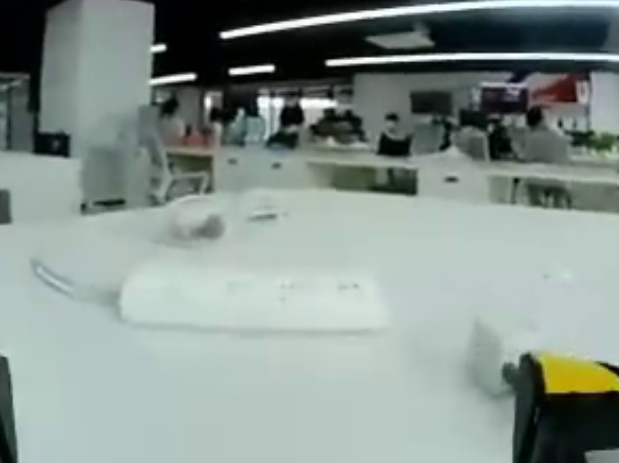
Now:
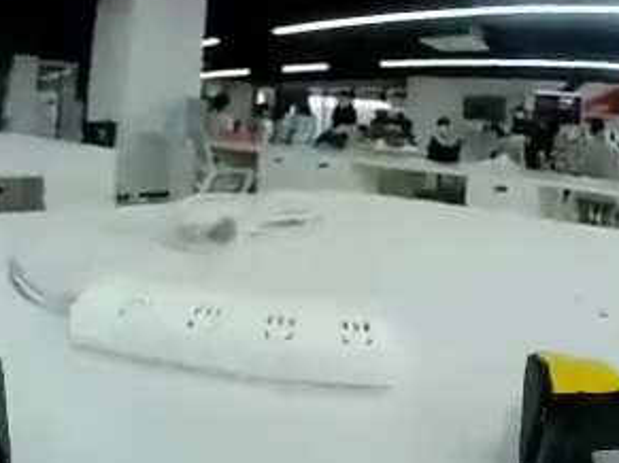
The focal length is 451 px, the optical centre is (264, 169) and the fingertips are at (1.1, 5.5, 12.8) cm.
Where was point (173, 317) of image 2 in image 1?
[201, 297]
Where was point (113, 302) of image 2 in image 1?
[155, 288]
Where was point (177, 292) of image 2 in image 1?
[203, 277]
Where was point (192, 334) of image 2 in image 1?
[224, 305]
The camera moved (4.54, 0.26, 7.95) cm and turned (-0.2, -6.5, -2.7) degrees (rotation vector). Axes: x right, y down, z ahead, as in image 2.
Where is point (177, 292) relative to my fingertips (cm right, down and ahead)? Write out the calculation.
In image 1: (203, 277)
Lens distortion: small
With the camera's turn undone = (203, 277) rotated by (0.2, 6.5, 2.7) degrees = (250, 273)
Disparity in x = 250 - 177 = 73 px
Pixels from centre = 250 - 264 = -14 px
Depth = (focal length * move right - pixels from centre * move ahead) / disparity = (451 * 4.54 - (-14) * 7.95) / 73 = (2047.54 - (-111.3)) / 73 = 2158.84 / 73 = 29.6 cm
Right of the camera ≈ -5.9 cm
Down from the camera ≈ 8.4 cm
Offset = (right, down, depth) - fingertips = (-5.9, 8.4, 29.6) - (1.1, 5.5, 12.8) = (-7.0, 2.9, 16.8) cm
Would the fingertips close on that exact spot? no
